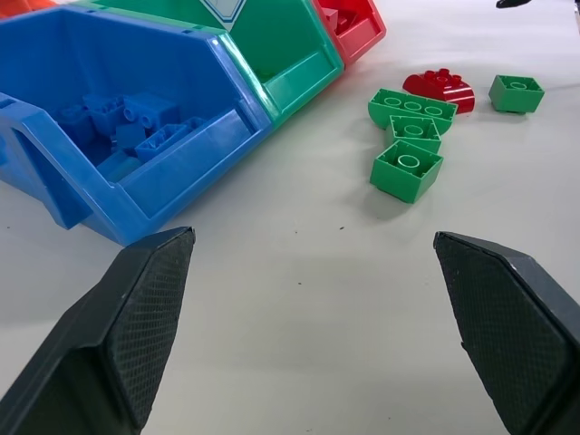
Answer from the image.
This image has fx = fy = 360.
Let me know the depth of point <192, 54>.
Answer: 0.221 m
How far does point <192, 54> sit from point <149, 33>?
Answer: 0.039 m
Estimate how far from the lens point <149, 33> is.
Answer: 0.232 m
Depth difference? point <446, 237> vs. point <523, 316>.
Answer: 0.029 m
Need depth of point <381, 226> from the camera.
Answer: 0.207 m
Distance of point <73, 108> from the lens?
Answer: 0.261 m
